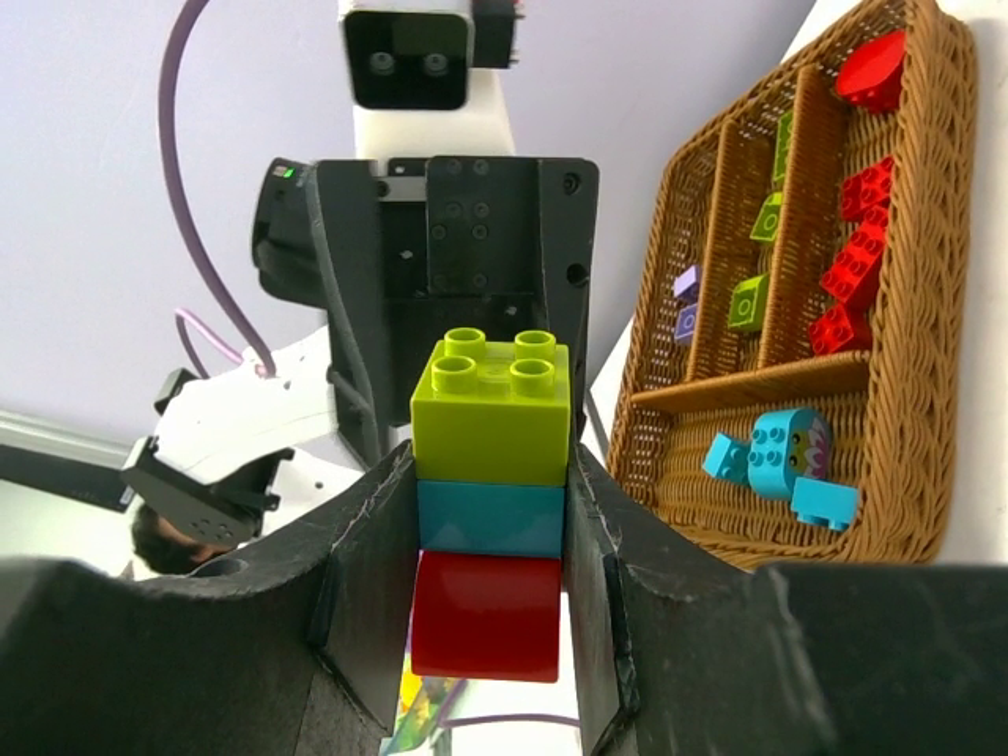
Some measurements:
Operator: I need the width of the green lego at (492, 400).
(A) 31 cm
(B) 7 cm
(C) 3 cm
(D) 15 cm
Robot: C
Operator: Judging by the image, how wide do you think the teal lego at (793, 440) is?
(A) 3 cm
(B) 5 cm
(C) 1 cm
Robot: B
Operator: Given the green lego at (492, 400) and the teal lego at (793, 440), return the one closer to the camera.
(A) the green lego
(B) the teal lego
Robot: A
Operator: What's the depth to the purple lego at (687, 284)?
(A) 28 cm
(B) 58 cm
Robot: B
